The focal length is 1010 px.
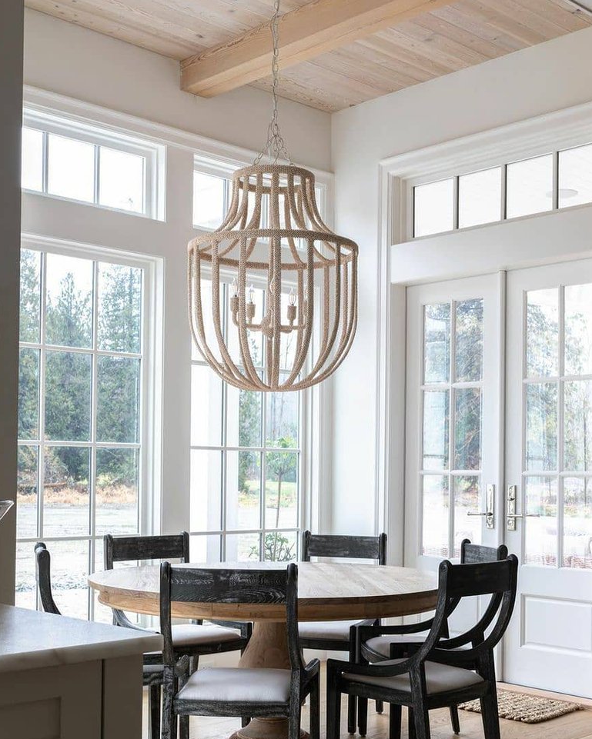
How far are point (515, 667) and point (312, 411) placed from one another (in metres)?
1.81

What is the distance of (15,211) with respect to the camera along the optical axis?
7.76ft

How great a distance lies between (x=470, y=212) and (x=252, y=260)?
3.94 feet

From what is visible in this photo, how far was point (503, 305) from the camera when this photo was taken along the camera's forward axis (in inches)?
204

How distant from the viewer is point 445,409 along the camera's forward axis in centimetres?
545

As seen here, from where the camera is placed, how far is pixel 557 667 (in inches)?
190

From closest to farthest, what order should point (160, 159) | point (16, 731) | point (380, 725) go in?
point (16, 731)
point (380, 725)
point (160, 159)

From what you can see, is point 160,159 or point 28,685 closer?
point 28,685

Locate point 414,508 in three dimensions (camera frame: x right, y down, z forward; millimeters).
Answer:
(654, 769, 5543)

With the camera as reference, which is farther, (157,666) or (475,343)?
(475,343)

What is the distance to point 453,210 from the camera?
544cm

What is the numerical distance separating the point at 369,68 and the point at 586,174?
1.29 m

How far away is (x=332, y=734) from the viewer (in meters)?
3.41

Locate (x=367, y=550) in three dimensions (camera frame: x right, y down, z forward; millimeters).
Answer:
(337, 855, 4735)

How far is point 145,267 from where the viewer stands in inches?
201

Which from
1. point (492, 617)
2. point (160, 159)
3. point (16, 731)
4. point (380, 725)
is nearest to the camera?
point (16, 731)

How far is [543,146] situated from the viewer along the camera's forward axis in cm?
502

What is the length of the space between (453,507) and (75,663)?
12.4 feet

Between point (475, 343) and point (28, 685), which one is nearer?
point (28, 685)

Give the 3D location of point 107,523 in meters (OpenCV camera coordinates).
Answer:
(-0.91, 0.74, 4.87)

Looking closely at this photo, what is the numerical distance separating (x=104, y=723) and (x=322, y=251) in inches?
163

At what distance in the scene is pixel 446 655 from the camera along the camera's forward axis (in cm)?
363

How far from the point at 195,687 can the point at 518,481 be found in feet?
7.69
